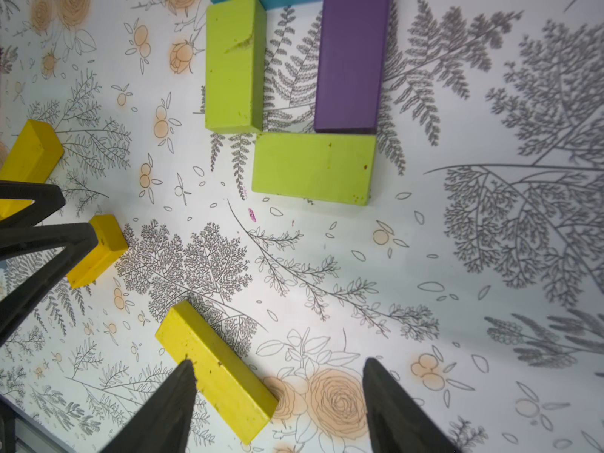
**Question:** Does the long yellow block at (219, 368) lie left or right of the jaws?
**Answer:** Left

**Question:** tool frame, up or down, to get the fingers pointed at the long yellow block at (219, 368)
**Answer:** Down

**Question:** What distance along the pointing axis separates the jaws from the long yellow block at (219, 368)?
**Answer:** 4.1 cm

